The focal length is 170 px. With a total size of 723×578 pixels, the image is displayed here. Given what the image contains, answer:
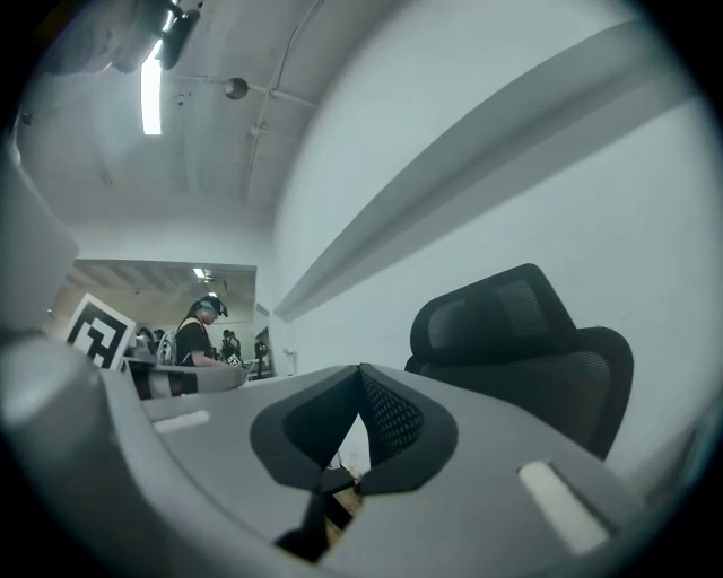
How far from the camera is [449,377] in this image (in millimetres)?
387

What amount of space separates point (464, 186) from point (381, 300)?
1.700ft

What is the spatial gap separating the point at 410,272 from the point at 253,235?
2.568 metres

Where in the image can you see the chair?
[520, 340]

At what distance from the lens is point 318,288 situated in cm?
124.1

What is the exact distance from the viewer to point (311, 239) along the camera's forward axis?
0.916 meters

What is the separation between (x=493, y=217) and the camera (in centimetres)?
37.6

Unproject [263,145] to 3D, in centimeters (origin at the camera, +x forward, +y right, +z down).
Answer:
(147.9, -114.4, -163.4)

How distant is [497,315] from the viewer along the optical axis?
299 millimetres

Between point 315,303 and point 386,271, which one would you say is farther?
point 315,303

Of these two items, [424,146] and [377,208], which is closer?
[424,146]

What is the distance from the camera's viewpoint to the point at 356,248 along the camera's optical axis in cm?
83.1

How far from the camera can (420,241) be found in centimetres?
56.8

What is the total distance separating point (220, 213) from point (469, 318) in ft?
10.249

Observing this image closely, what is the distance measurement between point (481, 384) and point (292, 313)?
1.813 metres

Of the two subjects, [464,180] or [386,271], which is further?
[386,271]

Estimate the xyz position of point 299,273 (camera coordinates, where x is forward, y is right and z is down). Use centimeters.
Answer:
(106.5, -40.5, -7.8)

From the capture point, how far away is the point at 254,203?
7.600 ft
